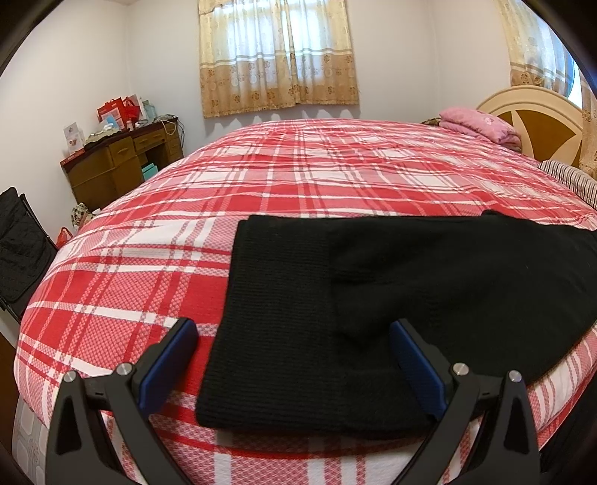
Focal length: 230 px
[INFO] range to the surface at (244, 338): 8.3 cm
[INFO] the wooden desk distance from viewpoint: 112.5 cm
